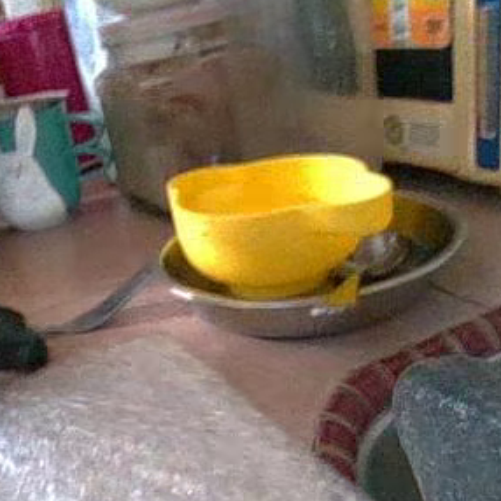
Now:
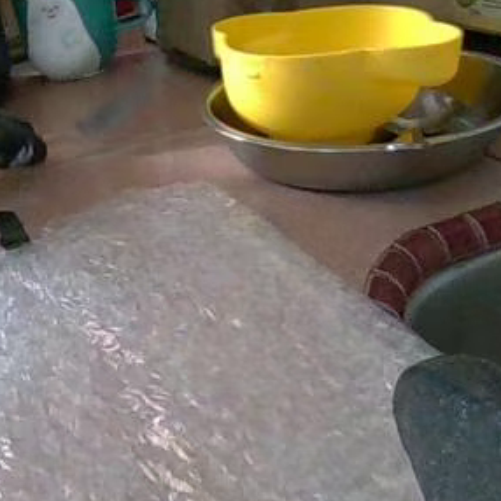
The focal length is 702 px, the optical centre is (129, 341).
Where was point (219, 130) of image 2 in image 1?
[172, 286]
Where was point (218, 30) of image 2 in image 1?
[170, 186]
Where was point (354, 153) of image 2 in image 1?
[299, 306]
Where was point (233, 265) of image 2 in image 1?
[185, 424]
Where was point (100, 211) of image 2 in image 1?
[61, 371]
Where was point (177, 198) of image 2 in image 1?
[134, 354]
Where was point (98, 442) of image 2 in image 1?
out of view
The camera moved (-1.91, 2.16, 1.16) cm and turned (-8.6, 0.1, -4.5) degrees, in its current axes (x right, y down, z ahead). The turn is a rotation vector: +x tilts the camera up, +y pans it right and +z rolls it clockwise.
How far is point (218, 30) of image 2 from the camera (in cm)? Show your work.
In image 1: (170, 186)
Lens distortion: small
Without the rotation = (170, 186) rotated by (8.6, -0.1, 4.5) degrees = (187, 75)
Shift in y = 75 - 30 = 45 px
Pixels from centre = 75 - 341 = -266 px
Depth = (focal length * move down - pixels from centre * move ahead) / shift = (702 * 2.16 - (-266) * 1.16) / 45 = (1516.32 - (-308.56)) / 45 = 1824.88 / 45 = 40.6 cm
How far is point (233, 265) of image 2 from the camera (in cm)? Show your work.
In image 1: (185, 424)
Lens distortion: small
Without the rotation = (185, 424) rotated by (8.6, -0.1, 4.5) degrees = (181, 322)
Shift in y = 322 - 265 = 57 px
Pixels from centre = 322 - 341 = -19 px
Depth = (focal length * move down - pixels from centre * move ahead) / shift = (702 * 2.16 - (-19) * 1.16) / 57 = (1516.32 - (-22.04)) / 57 = 1538.36 / 57 = 27.0 cm
